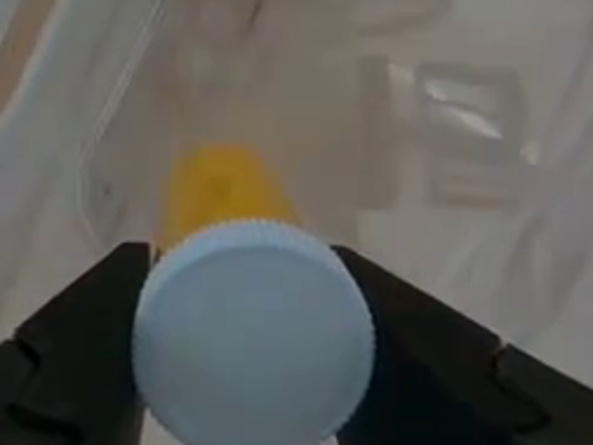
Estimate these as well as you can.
The amber medicine bottle located at (217,187) lies at roughly 12 cm from the camera.
The point at (514,380) lies at roughly 7 cm from the camera.
The point at (436,335) lies at roughly 8 cm from the camera.
